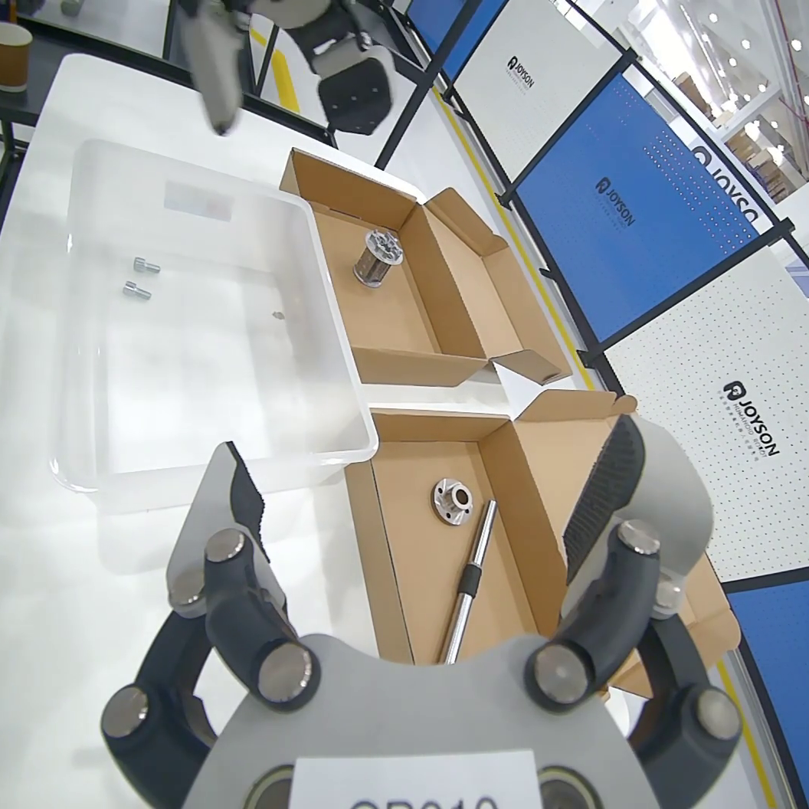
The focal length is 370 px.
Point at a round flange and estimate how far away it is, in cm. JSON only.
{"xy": [452, 498], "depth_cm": 41.2}
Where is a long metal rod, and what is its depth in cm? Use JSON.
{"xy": [472, 571], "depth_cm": 37.7}
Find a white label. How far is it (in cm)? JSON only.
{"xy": [476, 779], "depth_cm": 4.6}
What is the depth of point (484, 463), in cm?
48.0
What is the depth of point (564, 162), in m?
2.355
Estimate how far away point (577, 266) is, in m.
2.374
